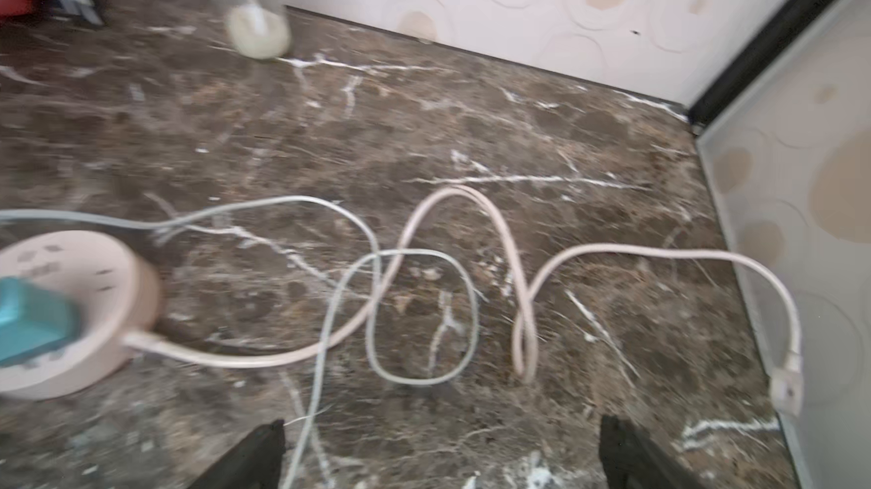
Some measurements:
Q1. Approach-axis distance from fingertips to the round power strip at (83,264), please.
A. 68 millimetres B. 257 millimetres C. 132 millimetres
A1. C

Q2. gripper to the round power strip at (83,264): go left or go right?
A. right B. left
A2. B

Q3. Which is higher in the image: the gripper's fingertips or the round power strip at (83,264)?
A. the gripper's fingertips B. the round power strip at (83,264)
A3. B

